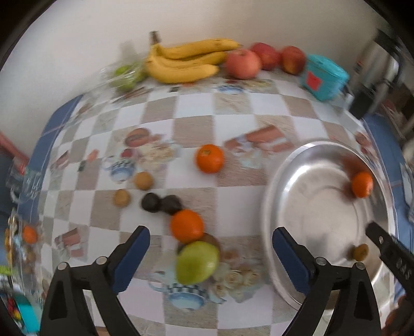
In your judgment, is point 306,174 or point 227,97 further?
point 227,97

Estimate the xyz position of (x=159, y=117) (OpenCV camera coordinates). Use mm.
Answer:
(-90, -114, 255)

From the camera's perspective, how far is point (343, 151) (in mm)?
174

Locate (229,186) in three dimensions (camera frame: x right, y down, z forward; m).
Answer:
(0.025, 0.006, 0.199)

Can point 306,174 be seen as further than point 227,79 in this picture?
No

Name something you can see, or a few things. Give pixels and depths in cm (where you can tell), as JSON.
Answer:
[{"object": "green fruit", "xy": [197, 261], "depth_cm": 13.7}, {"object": "orange", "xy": [186, 225], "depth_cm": 15.6}, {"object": "small brown fruit", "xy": [360, 252]}, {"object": "teal box", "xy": [323, 77], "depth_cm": 20.0}, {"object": "steel bowl", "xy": [284, 186], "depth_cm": 18.2}]

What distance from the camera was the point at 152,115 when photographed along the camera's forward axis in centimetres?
25.9

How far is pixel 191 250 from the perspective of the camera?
0.145m

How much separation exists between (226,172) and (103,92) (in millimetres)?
440

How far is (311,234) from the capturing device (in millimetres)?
165

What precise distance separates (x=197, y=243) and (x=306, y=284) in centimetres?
11.1

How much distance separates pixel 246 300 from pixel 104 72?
0.615 m

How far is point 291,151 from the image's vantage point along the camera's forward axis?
0.174 metres

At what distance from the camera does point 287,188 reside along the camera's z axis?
0.606ft

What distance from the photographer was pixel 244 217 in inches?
7.21

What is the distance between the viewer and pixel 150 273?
6.46 inches

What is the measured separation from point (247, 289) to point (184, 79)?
373mm

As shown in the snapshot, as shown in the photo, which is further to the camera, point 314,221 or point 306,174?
point 306,174
